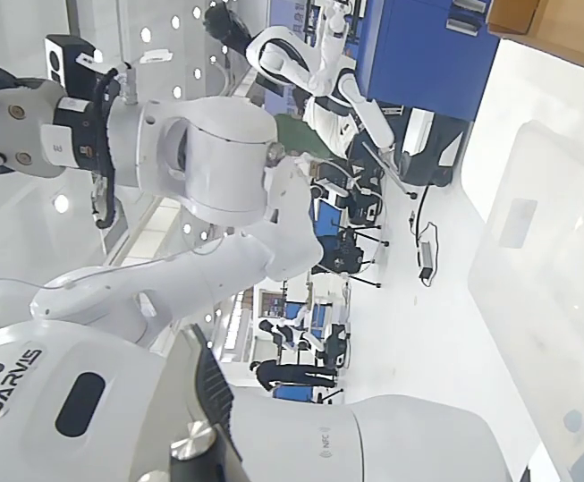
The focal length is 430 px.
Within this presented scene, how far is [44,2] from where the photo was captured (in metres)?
4.64

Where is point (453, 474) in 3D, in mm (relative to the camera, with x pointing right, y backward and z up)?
(180, -426, -261)

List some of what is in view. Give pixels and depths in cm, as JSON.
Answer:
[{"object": "bin", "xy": [541, 279], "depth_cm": 45.3}]

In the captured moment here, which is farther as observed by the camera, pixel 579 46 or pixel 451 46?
pixel 451 46

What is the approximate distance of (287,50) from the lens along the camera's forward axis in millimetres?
2827

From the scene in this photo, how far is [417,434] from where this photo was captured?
0.46 meters

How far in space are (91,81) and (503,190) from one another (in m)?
0.41

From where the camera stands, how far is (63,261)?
5.23 metres

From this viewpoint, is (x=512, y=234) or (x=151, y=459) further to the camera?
(x=512, y=234)

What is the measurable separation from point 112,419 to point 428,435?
328mm

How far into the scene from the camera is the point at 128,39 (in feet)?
18.97

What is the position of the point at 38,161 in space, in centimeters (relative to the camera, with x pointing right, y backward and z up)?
(-19.8, -40.7, 6.3)

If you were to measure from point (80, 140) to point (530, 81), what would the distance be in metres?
0.53

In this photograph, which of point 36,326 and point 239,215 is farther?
point 36,326

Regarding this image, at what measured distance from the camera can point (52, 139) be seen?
392 millimetres

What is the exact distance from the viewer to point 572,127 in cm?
43.6

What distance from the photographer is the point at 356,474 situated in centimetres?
42.7

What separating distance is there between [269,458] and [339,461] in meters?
0.07
